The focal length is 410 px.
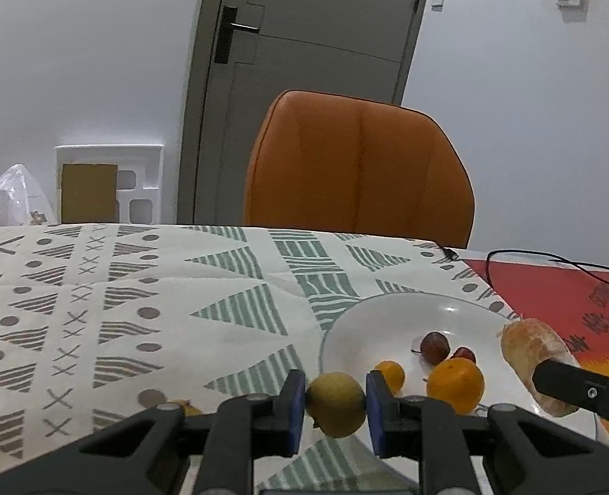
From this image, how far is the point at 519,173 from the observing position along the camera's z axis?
3.256ft

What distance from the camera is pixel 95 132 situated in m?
1.387

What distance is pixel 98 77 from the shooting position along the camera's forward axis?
4.265ft

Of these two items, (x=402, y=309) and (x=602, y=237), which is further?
(x=602, y=237)

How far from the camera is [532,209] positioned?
94.4 cm

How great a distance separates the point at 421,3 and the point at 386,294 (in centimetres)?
160.4

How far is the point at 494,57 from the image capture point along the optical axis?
106.4cm

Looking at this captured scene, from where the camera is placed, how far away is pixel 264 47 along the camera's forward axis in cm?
141.0

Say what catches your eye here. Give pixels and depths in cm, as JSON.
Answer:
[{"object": "white plate", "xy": [386, 318], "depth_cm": 30.4}, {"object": "yellow-green fruit", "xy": [337, 403], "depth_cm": 12.4}]

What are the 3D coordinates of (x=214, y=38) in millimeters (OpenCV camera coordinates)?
(-344, -778, 1351)

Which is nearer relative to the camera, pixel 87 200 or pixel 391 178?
pixel 391 178

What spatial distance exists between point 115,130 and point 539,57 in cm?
144.4

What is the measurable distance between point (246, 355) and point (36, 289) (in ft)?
0.661

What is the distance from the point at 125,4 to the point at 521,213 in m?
1.500

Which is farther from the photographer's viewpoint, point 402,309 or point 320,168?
point 320,168

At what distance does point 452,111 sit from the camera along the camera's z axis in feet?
4.213

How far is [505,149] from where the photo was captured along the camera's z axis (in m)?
1.042

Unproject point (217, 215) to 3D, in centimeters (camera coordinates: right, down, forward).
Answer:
(-35.8, -13.5, 165.7)
